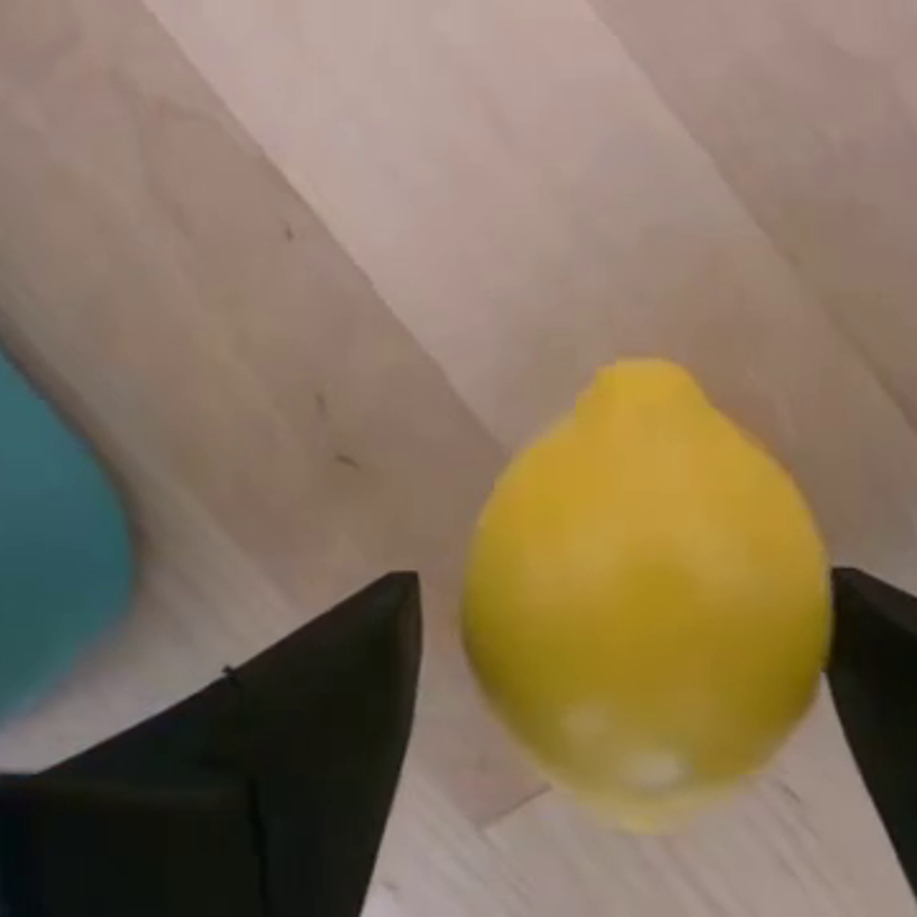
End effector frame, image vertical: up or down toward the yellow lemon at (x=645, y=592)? up
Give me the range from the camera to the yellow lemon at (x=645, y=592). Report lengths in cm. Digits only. 8.6
